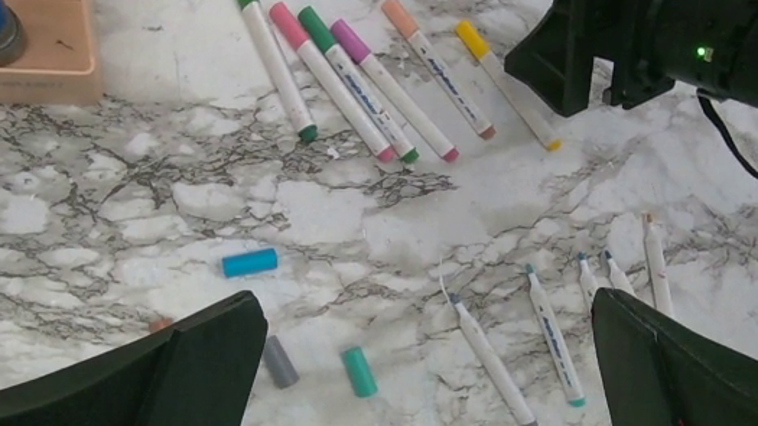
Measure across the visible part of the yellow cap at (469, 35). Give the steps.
True size ~ 3.1 cm
Edges: (459, 22), (485, 55)
Apparent size = sqrt((485 - 459)**2 + (55 - 22)**2) = 42 px
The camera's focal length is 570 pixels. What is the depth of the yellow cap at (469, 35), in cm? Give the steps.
Depth = focal length * true size / apparent size = 570 * 3.1 / 42 = 42.1 cm
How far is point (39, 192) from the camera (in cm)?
29.8
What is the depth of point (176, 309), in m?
0.32
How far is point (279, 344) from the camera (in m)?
0.34
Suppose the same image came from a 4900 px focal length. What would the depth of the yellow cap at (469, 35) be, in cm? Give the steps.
Depth = focal length * true size / apparent size = 4900 * 3.1 / 42 = 361.7 cm
